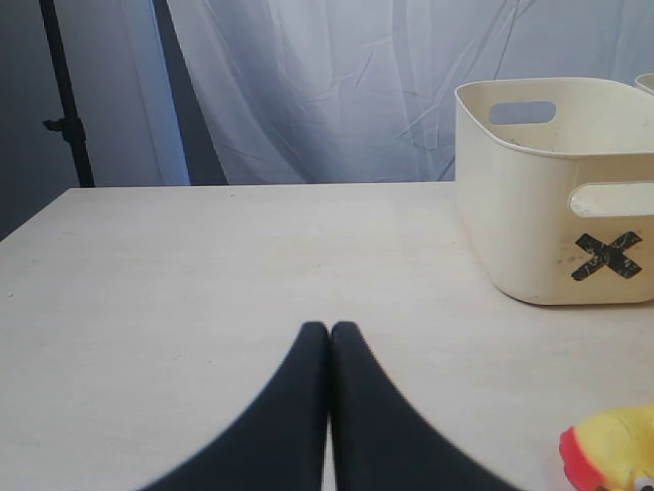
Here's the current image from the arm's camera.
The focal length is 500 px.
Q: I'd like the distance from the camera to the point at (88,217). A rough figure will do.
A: 64 cm
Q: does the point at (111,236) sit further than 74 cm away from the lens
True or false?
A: false
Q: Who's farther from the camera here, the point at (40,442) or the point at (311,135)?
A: the point at (311,135)
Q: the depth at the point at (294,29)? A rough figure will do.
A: 77 cm
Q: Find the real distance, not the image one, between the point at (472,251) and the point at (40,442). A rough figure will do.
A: 40 cm
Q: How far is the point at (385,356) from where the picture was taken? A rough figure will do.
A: 39 cm
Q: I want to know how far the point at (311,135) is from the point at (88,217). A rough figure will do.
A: 39 cm
